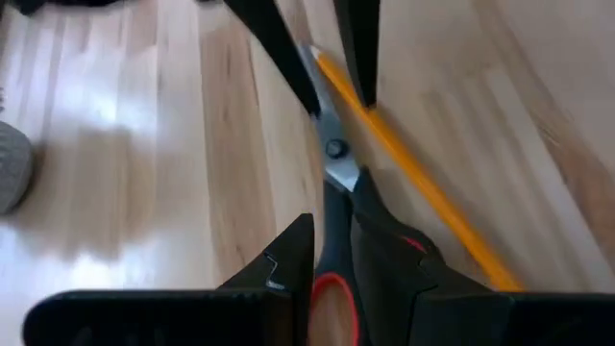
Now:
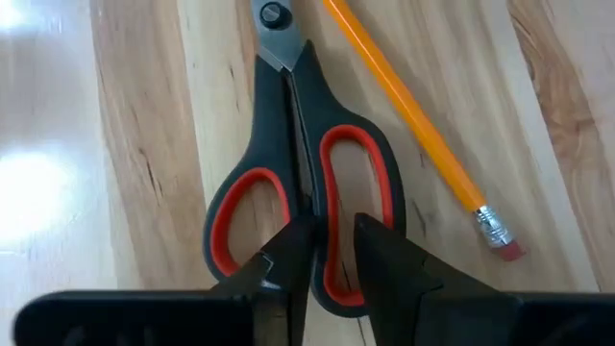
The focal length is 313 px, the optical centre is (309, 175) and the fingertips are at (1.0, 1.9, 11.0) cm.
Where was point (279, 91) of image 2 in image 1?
[342, 206]
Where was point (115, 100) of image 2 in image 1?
[221, 211]
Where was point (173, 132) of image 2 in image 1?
[261, 240]
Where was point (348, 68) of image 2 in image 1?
[397, 184]
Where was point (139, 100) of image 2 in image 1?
[237, 211]
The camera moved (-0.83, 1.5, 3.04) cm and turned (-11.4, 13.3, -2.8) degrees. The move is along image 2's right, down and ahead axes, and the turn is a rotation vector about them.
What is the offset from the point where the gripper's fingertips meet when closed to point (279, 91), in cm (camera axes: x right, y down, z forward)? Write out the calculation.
In image 1: (342, 206)
Lens distortion: small
With the camera's turn undone = (342, 206) rotated by (11.4, -13.3, 2.8) degrees = (269, 143)
Shift in y = 143 - 91 = 52 px
Pixels from centre = 143 - 175 = -32 px
Depth = (focal length * move down - pixels from centre * move ahead) / shift = (313 * 1.5 - (-32) * 3.04) / 52 = (469.5 - (-97.28)) / 52 = 566.78 / 52 = 10.9 cm
Right of the camera = (x - centre x) * depth / focal length = (279 - 309) * 10.9 / 313 = -1.0 cm
Down from the camera = (y - centre y) * depth / focal length = (91 - 175) * 10.9 / 313 = -2.9 cm
From the fingertips = (right, down, depth) - fingertips = (-1.0, -2.9, 10.9) - (1.0, 1.9, 11.0) = (-2.0, -4.8, -0.1) cm
Between the fingers? no
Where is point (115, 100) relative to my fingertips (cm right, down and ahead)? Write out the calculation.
In image 1: (221, 211)
Lens distortion: small
With the camera's turn undone = (221, 211) rotated by (11.4, -13.3, 2.8) degrees = (135, 142)
Shift in y = 142 - 100 = 42 px
Pixels from centre = 142 - 175 = -33 px
Depth = (focal length * move down - pixels from centre * move ahead) / shift = (313 * 1.5 - (-33) * 3.04) / 42 = (469.5 - (-100.32)) / 42 = 569.82 / 42 = 13.6 cm
Right of the camera = (x - centre x) * depth / focal length = (115 - 309) * 13.6 / 313 = -8.4 cm
Down from the camera = (y - centre y) * depth / focal length = (100 - 175) * 13.6 / 313 = -3.3 cm
From the fingertips = (right, down, depth) - fingertips = (-8.4, -3.3, 13.6) - (1.0, 1.9, 11.0) = (-9.4, -5.2, 2.6) cm
Between the fingers? no
